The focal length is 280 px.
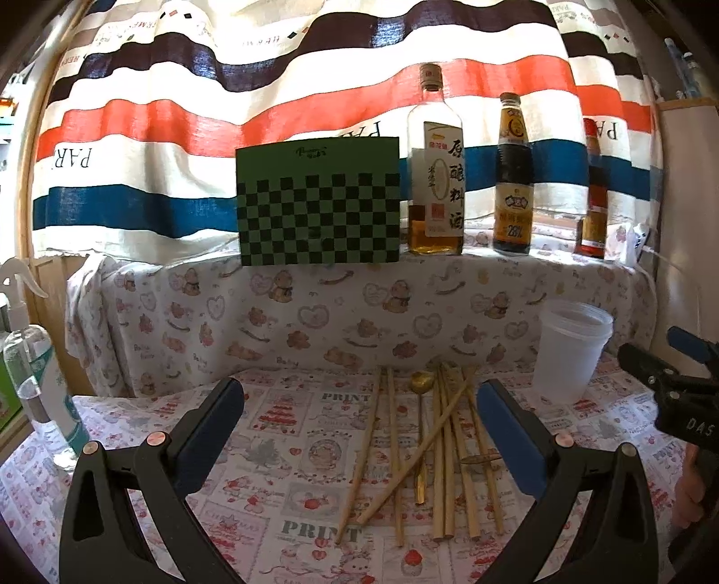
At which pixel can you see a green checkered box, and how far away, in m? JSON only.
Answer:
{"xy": [319, 202], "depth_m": 0.264}

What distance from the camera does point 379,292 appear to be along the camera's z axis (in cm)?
31.0

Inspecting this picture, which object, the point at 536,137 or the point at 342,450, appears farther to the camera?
the point at 536,137

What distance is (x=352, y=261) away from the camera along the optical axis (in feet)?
0.938

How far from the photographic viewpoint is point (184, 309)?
0.326 metres

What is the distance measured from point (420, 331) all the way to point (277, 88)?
1.222ft

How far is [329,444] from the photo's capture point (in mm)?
224

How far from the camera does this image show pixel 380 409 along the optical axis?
10.81 inches

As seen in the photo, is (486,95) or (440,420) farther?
(486,95)

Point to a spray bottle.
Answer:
(32, 378)

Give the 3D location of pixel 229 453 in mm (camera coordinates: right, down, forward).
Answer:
(-115, 138, 202)

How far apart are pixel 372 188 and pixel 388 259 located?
2.95 inches

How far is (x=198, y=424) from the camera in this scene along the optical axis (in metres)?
0.069

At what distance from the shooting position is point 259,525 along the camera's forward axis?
136mm

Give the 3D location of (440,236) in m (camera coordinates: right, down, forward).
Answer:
(0.098, -0.075, 0.313)

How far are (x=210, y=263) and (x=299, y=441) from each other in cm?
23.8

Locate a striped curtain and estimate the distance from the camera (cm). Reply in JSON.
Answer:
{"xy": [180, 112], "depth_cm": 25.5}

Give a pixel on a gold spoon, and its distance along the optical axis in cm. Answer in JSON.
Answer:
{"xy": [421, 431], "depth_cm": 23.6}

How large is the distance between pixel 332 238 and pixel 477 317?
201 mm

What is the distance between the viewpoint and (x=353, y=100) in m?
0.324

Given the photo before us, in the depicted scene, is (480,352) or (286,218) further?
(480,352)

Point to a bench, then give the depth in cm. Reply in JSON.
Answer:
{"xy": [279, 431], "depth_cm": 23.8}
